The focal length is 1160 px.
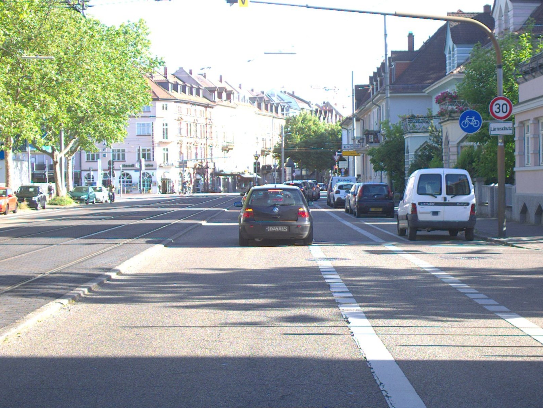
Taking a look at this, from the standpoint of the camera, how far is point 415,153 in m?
70.3

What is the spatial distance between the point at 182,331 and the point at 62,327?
1332 mm

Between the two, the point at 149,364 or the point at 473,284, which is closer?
the point at 149,364

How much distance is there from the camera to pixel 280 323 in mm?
12314

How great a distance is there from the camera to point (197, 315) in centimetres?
1308

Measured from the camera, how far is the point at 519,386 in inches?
342

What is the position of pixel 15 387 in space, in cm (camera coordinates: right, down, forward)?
(-190, 135, 867)

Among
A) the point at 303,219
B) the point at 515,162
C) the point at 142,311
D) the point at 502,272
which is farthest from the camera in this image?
the point at 515,162

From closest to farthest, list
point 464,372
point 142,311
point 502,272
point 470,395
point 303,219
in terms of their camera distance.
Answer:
1. point 470,395
2. point 464,372
3. point 142,311
4. point 502,272
5. point 303,219

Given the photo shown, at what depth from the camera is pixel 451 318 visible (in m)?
12.8

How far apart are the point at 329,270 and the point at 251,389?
10.5 metres

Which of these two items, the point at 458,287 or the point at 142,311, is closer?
the point at 142,311

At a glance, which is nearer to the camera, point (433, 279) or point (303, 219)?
point (433, 279)

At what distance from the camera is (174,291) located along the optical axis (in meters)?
15.9

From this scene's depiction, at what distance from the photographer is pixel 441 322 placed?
1245cm

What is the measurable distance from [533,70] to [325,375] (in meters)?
29.1

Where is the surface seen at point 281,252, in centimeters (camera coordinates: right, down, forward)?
(22, 99, 2423)

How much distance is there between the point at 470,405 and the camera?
8.08 metres

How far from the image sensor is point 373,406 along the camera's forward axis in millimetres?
8014

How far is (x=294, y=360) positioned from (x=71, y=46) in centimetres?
6103

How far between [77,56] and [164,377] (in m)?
60.9

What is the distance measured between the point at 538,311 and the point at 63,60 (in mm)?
57696

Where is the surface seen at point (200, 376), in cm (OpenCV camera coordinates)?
(-55, 133, 906)
